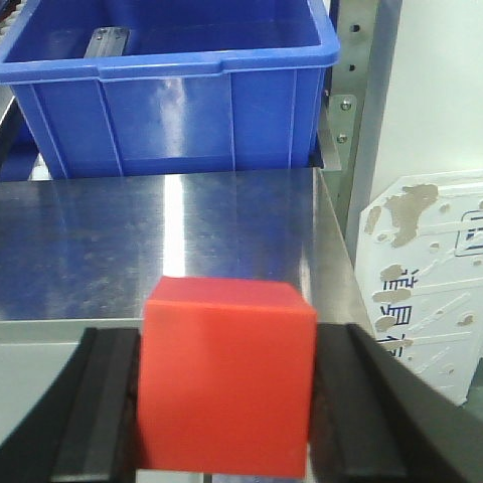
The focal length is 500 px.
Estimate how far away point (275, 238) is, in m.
0.487
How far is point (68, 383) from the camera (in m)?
0.089
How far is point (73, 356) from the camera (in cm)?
9.8
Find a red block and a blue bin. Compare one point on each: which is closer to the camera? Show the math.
Red block: pixel (227, 351), depth: about 9.3 cm
Blue bin: pixel (212, 90), depth: about 52.1 cm
Comparison: 9.3 < 52.1
Answer: red block
